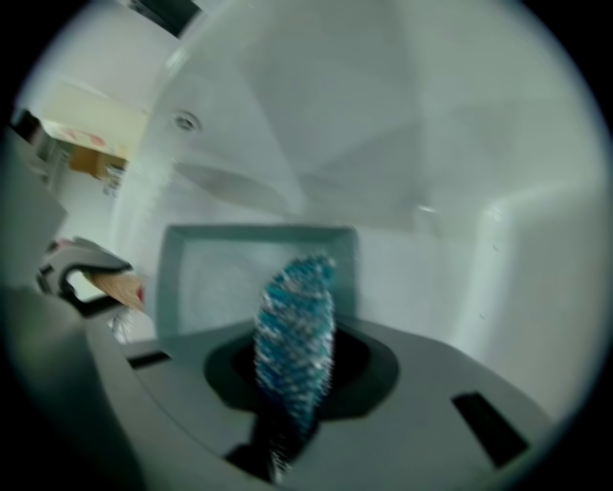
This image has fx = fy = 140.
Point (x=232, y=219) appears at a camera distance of 17.7 cm.
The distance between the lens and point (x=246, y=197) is 16.9 cm.
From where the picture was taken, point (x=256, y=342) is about 6.6 cm away.
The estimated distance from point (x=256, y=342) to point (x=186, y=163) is 21.3 cm.
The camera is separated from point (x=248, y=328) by 7.4 cm.
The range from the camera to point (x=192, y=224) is 12.0 cm.
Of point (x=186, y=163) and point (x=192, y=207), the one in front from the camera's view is point (x=186, y=163).
